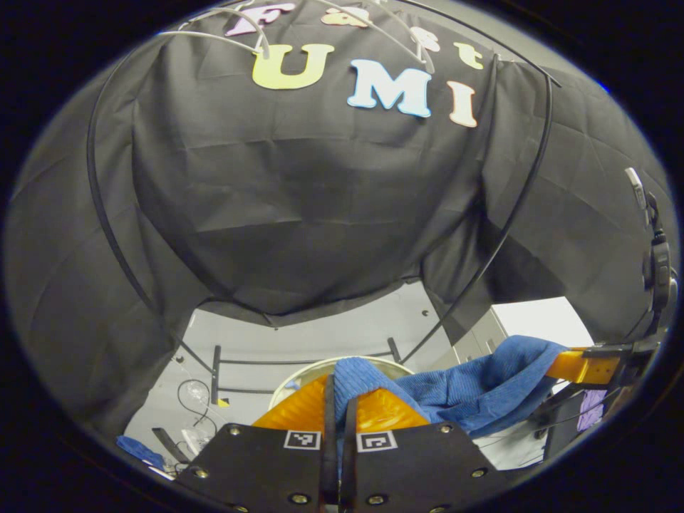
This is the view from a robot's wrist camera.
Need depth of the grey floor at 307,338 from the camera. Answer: It's 1.035 m away.
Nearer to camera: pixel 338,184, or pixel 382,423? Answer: Pixel 382,423, I think.
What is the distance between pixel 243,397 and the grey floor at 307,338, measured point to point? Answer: ~0.456 m
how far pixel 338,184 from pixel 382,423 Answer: About 0.862 m, straight-line.
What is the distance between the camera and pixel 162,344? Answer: The camera is 0.729 m from pixel 162,344.
